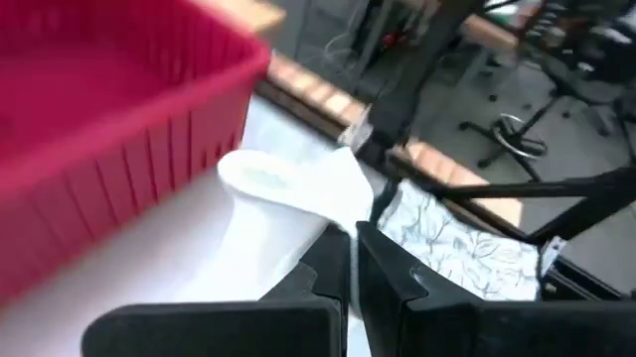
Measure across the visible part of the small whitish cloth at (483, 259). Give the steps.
True size: about 29.3 cm
Endpoints: (387, 209), (537, 288)
Size in the image = sqrt((537 - 387)^2 + (288 - 209)^2) = 170 px
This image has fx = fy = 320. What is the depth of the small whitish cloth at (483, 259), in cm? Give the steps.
Depth = focal length * true size / size in the image = 320 * 29.3 / 170 = 55.2 cm
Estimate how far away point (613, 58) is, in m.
1.602
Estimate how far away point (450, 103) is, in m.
2.712
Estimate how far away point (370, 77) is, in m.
2.359
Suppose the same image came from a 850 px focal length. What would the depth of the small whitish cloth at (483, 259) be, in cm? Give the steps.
Depth = focal length * true size / size in the image = 850 * 29.3 / 170 = 146.5 cm
